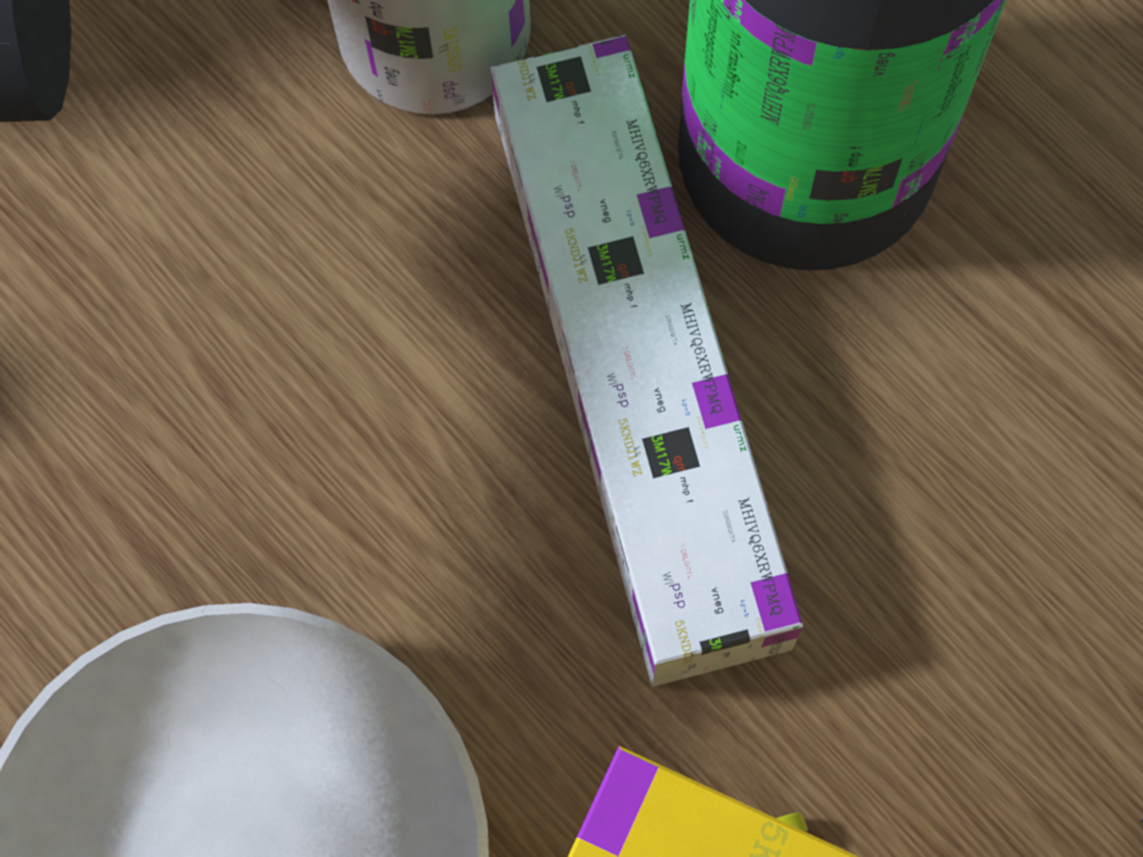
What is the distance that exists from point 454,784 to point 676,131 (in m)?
0.235

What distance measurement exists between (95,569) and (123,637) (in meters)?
0.050

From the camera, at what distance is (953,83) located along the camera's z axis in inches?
22.93

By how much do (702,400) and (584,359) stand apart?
0.038 metres

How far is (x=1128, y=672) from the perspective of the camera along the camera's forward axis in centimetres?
64.9

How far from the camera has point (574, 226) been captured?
65.5 cm

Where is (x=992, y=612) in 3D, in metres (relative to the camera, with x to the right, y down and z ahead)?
(0.132, 0.058, 0.655)

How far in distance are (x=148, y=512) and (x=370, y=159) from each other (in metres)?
0.140

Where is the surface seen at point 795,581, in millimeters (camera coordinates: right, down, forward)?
(71, 48, 659)

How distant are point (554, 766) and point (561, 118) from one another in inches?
8.03

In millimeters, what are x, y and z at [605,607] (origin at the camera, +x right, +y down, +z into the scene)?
(11, 56, 657)

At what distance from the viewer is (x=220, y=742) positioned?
642 millimetres

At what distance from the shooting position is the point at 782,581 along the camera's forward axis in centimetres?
62.0

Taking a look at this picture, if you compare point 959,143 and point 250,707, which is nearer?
point 250,707

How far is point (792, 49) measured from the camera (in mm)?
551

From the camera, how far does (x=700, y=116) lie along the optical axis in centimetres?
63.7

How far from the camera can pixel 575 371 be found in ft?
2.102

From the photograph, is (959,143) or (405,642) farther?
(959,143)

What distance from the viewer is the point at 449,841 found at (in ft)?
2.022

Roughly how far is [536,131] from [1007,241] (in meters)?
0.161

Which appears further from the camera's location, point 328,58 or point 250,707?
point 328,58
